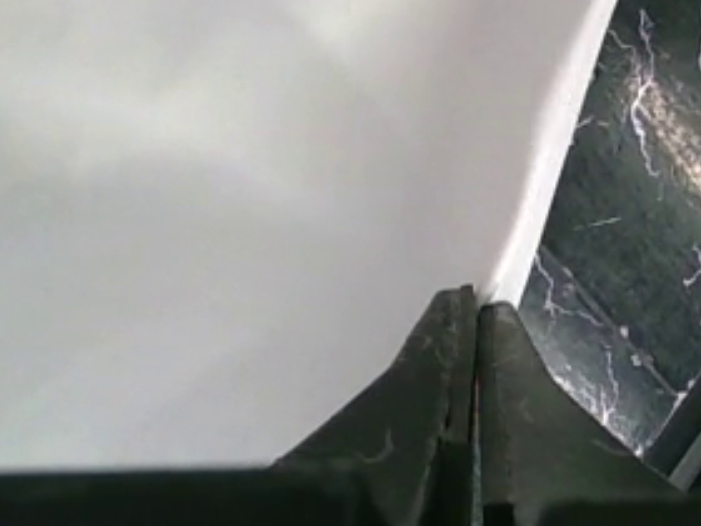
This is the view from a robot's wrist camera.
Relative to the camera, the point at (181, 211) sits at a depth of 173 mm.
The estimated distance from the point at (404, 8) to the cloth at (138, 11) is 44 mm.
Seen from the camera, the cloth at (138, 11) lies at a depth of 159 mm.
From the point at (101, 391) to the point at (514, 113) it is 85 mm.
